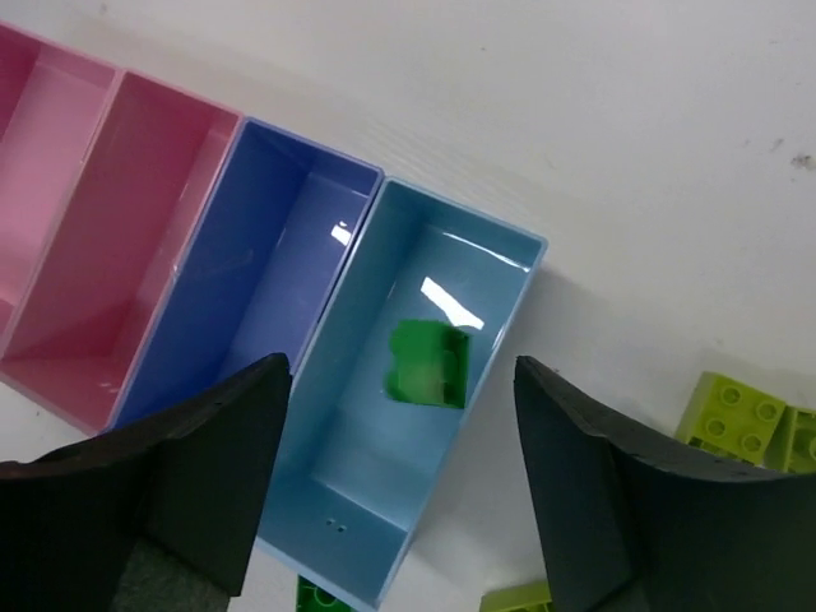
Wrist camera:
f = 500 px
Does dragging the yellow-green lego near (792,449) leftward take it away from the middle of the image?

no

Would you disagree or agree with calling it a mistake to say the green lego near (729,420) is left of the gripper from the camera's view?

agree

